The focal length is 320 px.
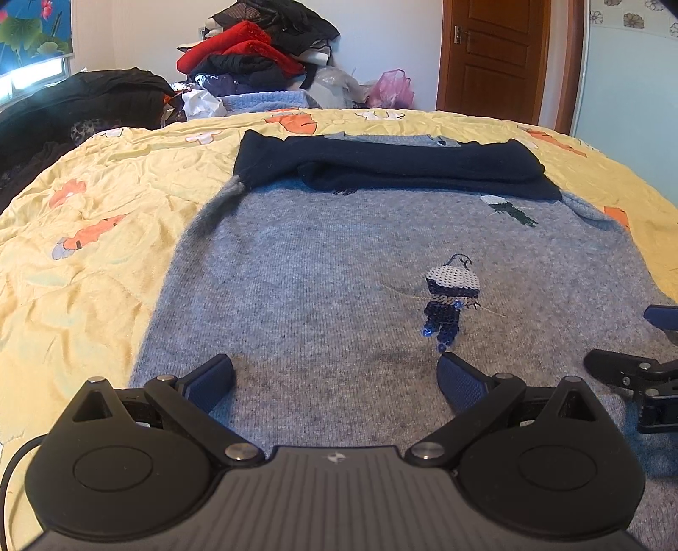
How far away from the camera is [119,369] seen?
135 mm

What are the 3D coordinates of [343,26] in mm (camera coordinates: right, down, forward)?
(59, -1778, 1677)

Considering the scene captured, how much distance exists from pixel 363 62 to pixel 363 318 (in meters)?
2.317

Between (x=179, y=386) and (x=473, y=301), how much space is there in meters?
0.158

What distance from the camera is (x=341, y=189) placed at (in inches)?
11.13

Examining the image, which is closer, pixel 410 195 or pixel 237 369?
pixel 237 369

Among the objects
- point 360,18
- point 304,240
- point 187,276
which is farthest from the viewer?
point 360,18

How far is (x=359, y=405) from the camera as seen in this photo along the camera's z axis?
12.7cm

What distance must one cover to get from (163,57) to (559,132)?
8.882 ft

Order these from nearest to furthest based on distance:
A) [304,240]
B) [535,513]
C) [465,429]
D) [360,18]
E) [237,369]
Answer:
[535,513] → [465,429] → [237,369] → [304,240] → [360,18]

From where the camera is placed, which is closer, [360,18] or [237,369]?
[237,369]

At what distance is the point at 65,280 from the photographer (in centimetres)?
18.4

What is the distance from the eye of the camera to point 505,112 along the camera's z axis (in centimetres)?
196.6

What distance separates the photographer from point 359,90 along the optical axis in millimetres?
1736

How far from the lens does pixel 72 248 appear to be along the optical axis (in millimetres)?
214

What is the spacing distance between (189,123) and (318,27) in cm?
171.3

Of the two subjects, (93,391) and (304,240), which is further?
(304,240)

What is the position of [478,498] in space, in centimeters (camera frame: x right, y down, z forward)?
(2.5, 3.8, 4.2)

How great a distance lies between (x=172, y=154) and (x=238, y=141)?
100 mm

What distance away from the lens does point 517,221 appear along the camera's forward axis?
25.0 cm

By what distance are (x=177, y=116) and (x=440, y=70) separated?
1986 mm

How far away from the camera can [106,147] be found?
0.445 m

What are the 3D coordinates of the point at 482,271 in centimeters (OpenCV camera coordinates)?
(9.7, -0.7, 19.5)
